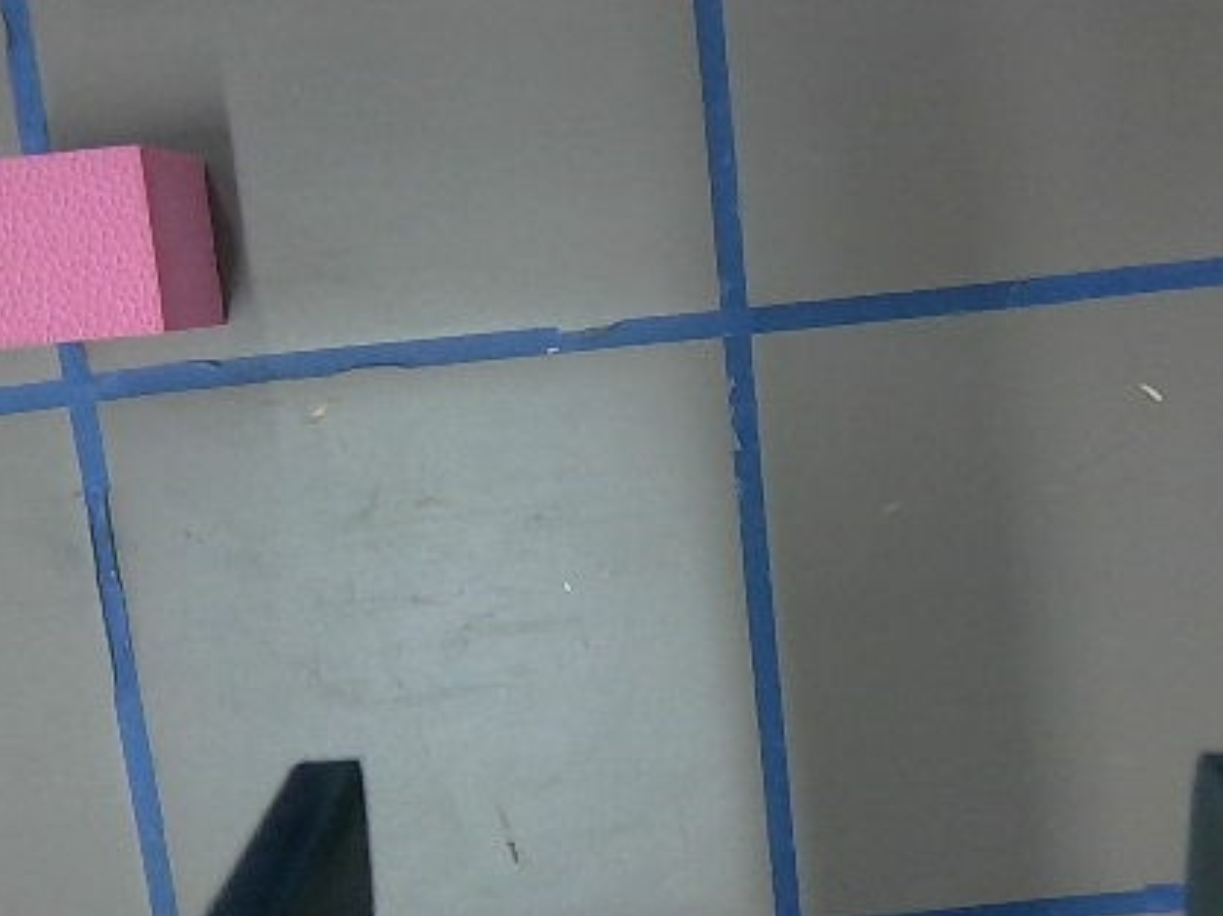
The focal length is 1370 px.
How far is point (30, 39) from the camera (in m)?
0.48
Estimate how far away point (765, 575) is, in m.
0.51
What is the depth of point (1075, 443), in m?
0.50
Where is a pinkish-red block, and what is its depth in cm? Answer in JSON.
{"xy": [86, 241], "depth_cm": 42.9}
